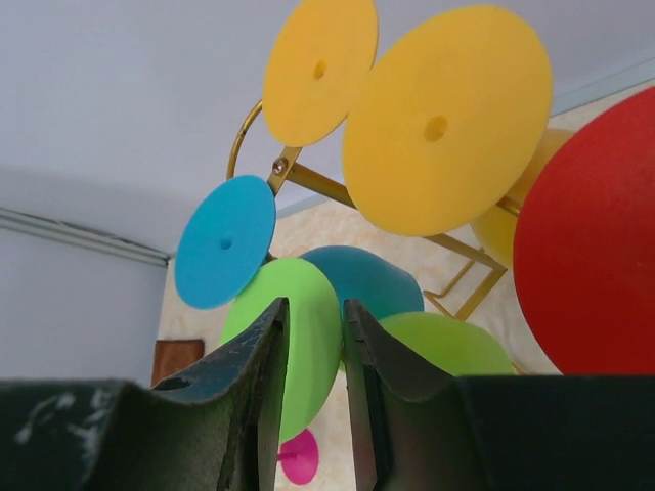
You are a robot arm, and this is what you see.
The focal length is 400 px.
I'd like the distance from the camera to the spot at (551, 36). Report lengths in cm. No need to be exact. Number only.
39
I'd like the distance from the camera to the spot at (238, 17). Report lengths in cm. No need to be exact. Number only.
38
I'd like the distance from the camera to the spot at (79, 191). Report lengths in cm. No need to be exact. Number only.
72
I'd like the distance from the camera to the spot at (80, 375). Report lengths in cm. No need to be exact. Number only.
83
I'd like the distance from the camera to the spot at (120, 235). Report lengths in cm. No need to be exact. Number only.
92
